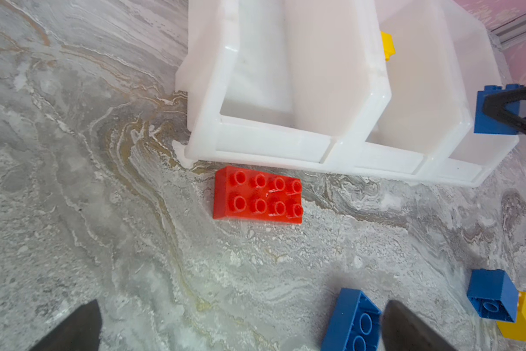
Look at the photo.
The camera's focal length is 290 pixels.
Input: What planar nudge makes the fingers point straight at the yellow brick at (525, 331)? No need to be exact.
Output: Centering the claw on the yellow brick at (525, 331) means moving it 32 centimetres to the right and 23 centimetres down.
Input: How far apart are the fingertips and the red lego at (260, 196)? No need to be exact.
Output: The gap between the jaw tips and the red lego at (260, 196) is about 11 centimetres.
Input: Is the yellow brick at (525, 331) beyond where the jaws end up after a 30 centimetres advance along their pointing direction? Yes or no?
Output: No.
